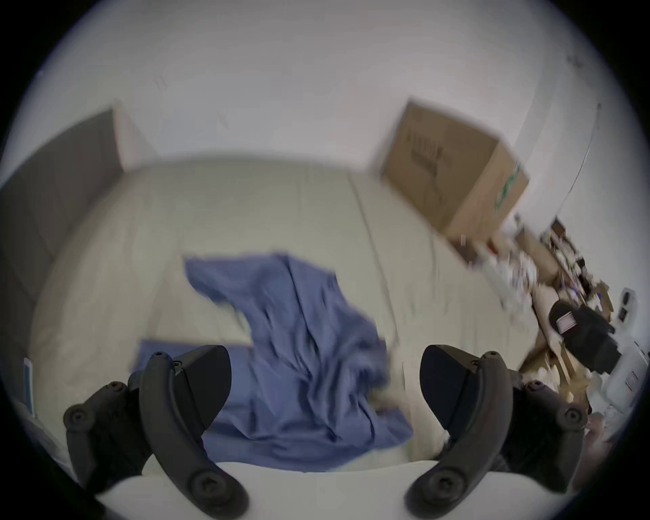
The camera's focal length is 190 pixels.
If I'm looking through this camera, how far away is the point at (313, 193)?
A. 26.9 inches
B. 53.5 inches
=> A. 26.9 inches
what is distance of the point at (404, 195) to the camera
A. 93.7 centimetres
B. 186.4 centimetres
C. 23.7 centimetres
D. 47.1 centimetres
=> A. 93.7 centimetres
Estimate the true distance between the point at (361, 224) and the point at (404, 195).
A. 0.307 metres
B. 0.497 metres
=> B. 0.497 metres
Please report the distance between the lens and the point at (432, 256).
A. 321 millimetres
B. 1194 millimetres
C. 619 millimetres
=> C. 619 millimetres
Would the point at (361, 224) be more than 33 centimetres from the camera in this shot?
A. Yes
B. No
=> A. Yes
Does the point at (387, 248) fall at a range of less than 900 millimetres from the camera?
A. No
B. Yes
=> B. Yes
